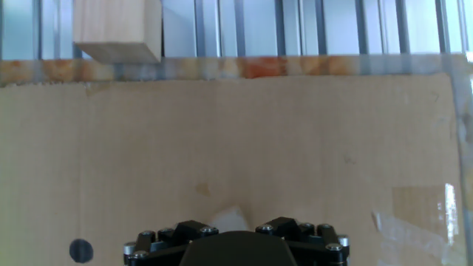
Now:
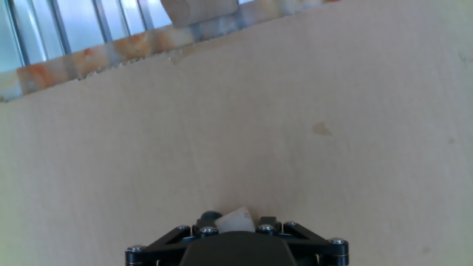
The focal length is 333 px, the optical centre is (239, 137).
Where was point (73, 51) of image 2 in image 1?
[3, 58]
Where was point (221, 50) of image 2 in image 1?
[134, 94]
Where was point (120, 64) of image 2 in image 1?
[40, 83]
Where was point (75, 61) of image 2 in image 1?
[2, 68]
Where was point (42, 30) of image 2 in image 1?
out of view
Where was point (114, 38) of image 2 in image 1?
[43, 57]
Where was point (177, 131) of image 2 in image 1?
[72, 157]
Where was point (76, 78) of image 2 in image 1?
out of view
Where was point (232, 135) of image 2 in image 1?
[121, 174]
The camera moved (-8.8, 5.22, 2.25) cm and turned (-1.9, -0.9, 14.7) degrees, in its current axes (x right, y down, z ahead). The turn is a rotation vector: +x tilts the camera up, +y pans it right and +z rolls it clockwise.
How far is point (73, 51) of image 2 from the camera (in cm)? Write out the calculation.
Same point in image 1: (3, 58)
Lens distortion: small
With the camera's turn undone = (3, 58) rotated by (1.9, 0.9, -14.7) degrees = (-4, 109)
Disparity in x = -4 - 73 = -77 px
Pixels from centre = -4 - 239 = -243 px
Depth = (focal length · move right - pixels from centre · move ahead) / disparity = (333 · (-8.8) - (-243) · 2.25) / (-77) = (-2930.4 - (-546.75)) / (-77) = -2383.65 / (-77) = 31.0 cm
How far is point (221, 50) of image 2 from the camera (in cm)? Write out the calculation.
Same point in image 1: (134, 94)
Lens distortion: small
With the camera's turn undone = (134, 94) rotated by (1.9, 0.9, -14.7) degrees = (130, 110)
Disparity in x = 130 - 221 = -91 px
Pixels from centre = 130 - 239 = -109 px
Depth = (focal length · move right - pixels from centre · move ahead) / disparity = (333 · (-8.8) - (-109) · 2.25) / (-91) = (-2930.4 - (-245.25)) / (-91) = -2685.15 / (-91) = 29.5 cm
